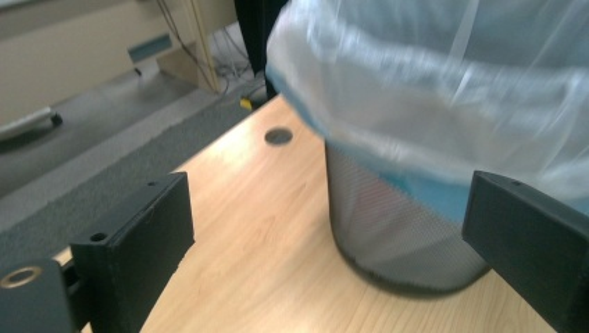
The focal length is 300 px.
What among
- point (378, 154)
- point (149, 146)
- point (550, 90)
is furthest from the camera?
point (149, 146)

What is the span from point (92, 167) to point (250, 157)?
1252 millimetres

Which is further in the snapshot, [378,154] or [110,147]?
[110,147]

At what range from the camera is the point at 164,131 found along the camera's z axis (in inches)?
61.27

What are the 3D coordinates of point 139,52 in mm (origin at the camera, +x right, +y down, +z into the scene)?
(-701, -519, 1353)

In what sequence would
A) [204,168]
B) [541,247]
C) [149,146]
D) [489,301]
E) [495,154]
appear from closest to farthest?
[541,247] < [495,154] < [489,301] < [204,168] < [149,146]

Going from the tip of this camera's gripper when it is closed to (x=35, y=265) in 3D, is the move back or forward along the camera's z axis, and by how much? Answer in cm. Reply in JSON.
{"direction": "back", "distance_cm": 5.6}

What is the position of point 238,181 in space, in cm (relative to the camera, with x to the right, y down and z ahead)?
(-8.7, 2.2, 46.3)

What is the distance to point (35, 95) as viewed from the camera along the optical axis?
1.147 m

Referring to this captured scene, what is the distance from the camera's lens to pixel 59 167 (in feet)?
4.623

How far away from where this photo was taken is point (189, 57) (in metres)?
1.660

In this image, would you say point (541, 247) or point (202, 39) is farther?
point (202, 39)

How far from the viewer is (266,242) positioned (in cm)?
38.5

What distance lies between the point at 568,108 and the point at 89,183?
157.7 centimetres

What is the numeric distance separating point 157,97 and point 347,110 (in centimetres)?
186.7

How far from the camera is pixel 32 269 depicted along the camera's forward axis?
0.057 meters

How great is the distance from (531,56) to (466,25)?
0.065m

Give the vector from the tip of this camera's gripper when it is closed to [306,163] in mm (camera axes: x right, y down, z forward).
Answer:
(9, -13, 370)

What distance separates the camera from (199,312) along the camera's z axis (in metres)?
0.327

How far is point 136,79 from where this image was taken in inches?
76.99

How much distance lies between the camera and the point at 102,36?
3.994 ft

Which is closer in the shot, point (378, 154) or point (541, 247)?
point (541, 247)

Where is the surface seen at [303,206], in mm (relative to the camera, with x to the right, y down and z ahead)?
(12, 55, 422)

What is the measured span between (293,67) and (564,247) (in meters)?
0.157

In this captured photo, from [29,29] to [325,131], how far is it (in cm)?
135.8

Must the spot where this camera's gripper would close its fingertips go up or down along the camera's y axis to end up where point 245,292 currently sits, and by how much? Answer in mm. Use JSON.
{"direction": "down", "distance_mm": 135}

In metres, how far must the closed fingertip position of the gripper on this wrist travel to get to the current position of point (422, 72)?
0.073
